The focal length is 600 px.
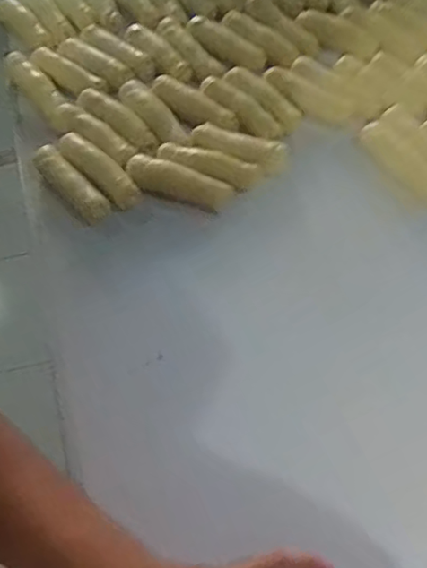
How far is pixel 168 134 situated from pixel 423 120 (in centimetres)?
25.6

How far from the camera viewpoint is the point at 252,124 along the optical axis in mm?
605

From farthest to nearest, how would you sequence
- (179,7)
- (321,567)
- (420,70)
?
1. (179,7)
2. (420,70)
3. (321,567)

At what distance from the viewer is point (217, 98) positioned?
62.7cm

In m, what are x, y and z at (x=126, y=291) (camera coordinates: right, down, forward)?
(-0.089, 0.008, 0.613)

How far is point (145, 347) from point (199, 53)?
0.323 meters

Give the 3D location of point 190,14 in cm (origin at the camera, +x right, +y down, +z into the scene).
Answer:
(-2.7, -31.8, 71.0)

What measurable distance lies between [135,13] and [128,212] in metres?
0.283

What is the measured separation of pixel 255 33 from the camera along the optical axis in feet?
2.222

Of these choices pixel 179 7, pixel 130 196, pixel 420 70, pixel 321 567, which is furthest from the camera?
pixel 179 7

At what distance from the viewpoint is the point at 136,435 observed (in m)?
0.667

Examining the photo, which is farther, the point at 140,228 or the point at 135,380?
the point at 135,380

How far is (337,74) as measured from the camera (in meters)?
0.639

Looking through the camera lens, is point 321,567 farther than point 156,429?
No

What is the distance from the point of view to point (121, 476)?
2.206 ft

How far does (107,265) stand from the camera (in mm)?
595

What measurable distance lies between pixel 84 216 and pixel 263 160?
17.9cm

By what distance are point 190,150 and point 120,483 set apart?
0.374 metres

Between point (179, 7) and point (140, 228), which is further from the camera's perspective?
point (179, 7)

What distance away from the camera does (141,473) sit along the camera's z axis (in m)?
0.673

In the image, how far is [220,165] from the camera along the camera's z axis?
1.879 feet

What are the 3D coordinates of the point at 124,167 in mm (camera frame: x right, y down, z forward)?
(-85, -110, 569)

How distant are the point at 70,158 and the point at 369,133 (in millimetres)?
294
